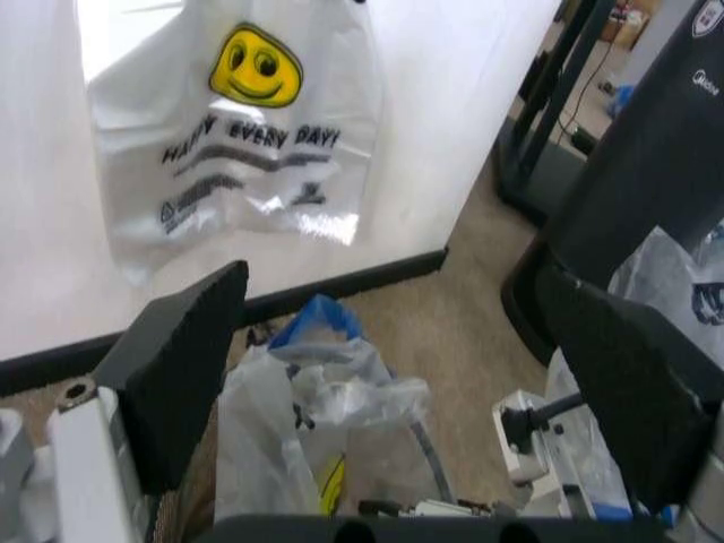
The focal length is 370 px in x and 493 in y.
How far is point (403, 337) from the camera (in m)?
0.750
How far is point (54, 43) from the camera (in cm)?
30.1
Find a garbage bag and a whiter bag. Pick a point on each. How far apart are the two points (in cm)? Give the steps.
Garbage bag: pixel (322, 434), depth ≈ 32.3 cm
Whiter bag: pixel (238, 118), depth ≈ 40.4 cm
Gap in the image plane ≈ 25.7 cm
Depth gap = 40.4 − 32.3 = 8.1 cm
Distance = √(gap in the image plane² + depth gap²) = √(25.7² + 8.1²) = 26.9 cm
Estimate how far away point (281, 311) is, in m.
0.665
